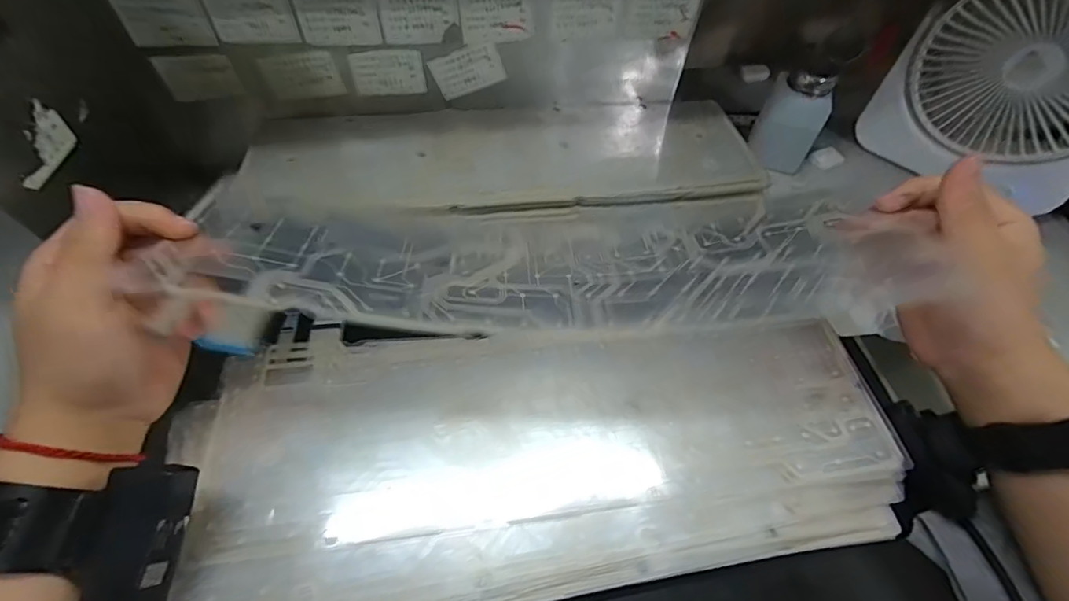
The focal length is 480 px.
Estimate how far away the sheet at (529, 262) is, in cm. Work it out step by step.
Endpoints: (116, 273), (948, 273)
Actual span ≈ 52.2 cm
Span in pixels = 948 − 116 = 832 px
Distance from the camera = focal length × actual span ÷ span in pixels = 480 × 52.2 ÷ 832 = 30.1 cm
